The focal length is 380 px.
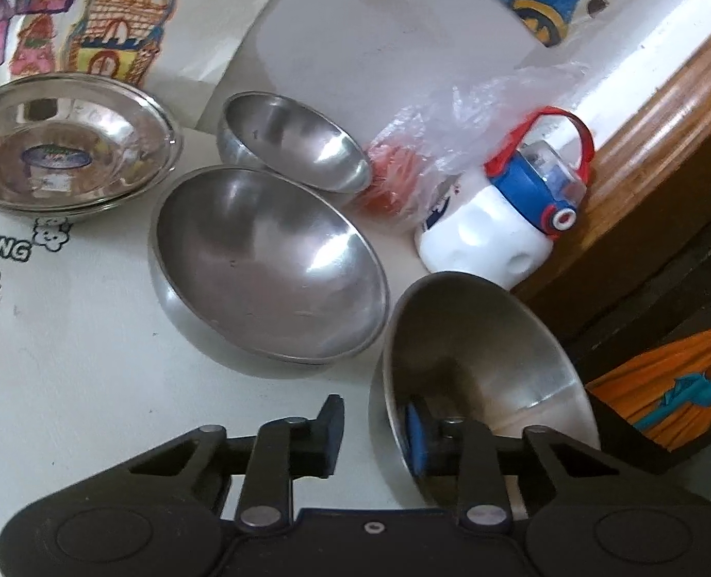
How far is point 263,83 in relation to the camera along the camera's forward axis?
29.1 cm

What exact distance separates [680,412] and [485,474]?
98.1 cm

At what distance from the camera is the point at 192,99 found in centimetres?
27.2

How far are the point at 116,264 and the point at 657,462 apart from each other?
135.0cm

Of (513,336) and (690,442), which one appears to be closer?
(513,336)

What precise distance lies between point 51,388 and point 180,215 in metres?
0.10

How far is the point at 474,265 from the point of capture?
0.33m

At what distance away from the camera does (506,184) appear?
0.983ft

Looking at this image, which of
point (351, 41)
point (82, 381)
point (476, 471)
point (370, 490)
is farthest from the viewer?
point (351, 41)

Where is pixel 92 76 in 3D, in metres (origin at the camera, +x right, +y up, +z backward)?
(-0.208, 0.170, -0.215)

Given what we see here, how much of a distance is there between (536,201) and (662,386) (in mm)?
638

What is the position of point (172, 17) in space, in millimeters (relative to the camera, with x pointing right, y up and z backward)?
(-142, 211, -218)

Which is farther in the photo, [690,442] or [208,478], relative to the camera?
[690,442]

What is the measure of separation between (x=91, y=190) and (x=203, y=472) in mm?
193

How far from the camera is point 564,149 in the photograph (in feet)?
1.11

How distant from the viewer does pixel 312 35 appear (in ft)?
0.88

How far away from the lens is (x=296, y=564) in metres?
0.05

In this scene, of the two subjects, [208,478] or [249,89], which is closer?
[208,478]

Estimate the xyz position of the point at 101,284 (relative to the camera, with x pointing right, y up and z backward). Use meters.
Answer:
(-0.133, 0.004, -0.171)

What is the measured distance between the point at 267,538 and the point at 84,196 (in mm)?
202

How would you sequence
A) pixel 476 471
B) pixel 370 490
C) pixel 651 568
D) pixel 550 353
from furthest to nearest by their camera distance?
pixel 550 353, pixel 370 490, pixel 476 471, pixel 651 568

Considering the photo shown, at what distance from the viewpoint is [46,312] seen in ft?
0.47

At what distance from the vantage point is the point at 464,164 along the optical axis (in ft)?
0.92
